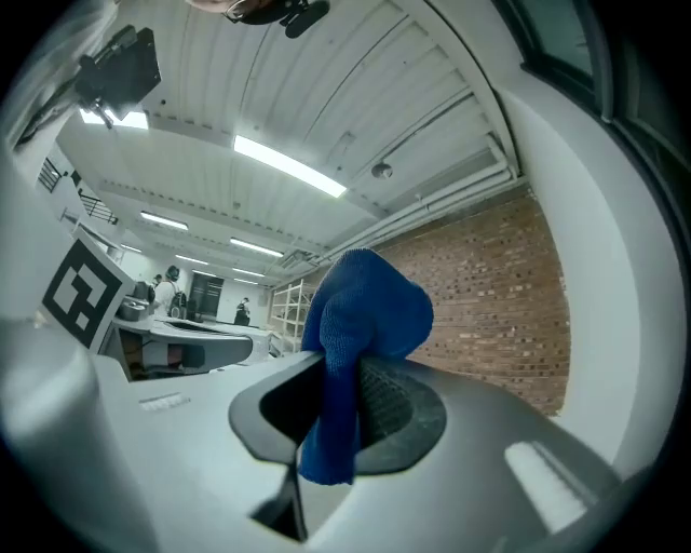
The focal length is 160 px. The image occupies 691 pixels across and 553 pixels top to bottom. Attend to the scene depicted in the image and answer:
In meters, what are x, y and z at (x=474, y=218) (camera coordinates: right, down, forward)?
(1.422, -0.560, 1.453)

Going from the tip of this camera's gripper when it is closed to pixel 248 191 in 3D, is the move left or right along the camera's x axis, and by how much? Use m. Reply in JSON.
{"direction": "left", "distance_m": 1.393}

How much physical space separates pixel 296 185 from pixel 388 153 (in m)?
1.21

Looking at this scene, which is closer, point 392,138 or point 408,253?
point 392,138

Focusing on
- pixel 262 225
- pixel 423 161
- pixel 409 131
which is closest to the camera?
pixel 409 131

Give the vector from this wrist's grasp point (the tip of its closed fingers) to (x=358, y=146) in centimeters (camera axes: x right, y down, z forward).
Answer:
(15.9, -129.0, 129.1)

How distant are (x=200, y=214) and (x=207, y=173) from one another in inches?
41.91

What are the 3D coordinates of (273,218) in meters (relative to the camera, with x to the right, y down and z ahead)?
(-1.278, -0.939, 2.772)

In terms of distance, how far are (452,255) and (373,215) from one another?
1.16 m

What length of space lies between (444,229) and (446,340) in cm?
126.4

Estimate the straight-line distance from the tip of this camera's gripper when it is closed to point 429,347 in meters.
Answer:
1.93

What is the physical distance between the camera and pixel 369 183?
73.43 inches

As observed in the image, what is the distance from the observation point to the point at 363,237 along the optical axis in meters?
2.46

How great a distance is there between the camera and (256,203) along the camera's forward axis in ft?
7.73

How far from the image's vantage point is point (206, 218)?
94.25 inches

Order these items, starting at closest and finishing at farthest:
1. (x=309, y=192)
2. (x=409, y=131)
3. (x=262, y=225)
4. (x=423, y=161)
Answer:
(x=409, y=131) < (x=423, y=161) < (x=309, y=192) < (x=262, y=225)

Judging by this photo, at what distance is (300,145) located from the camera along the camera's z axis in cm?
139.9

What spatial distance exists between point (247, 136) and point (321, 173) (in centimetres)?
91.4

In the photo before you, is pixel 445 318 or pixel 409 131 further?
pixel 445 318

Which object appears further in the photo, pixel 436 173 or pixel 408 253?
pixel 408 253

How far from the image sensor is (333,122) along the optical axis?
116.7cm

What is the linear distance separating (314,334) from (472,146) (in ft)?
6.85

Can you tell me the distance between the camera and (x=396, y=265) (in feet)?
7.39

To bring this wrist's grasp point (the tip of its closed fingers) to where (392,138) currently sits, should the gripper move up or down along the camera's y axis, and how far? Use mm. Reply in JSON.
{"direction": "up", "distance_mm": 1303}

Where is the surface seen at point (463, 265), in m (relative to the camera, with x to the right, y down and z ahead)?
(1.256, -0.052, 1.485)

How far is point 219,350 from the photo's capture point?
124 mm

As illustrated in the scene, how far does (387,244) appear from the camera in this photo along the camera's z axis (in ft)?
8.22
